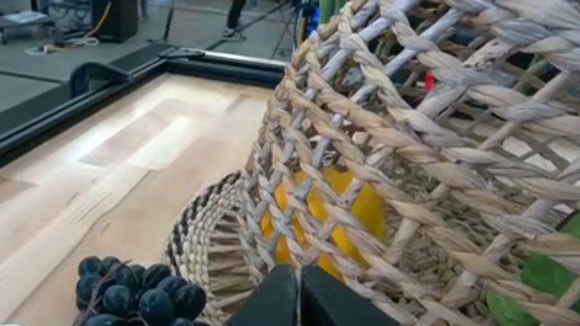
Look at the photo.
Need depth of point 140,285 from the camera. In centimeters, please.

18.2cm, roughly.

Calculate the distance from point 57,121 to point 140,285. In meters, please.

About 0.195m.

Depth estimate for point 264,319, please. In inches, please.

Roughly 2.9in.

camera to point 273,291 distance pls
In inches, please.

It's 3.4in away.

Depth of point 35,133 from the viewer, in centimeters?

30.6cm.

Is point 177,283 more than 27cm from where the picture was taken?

No.

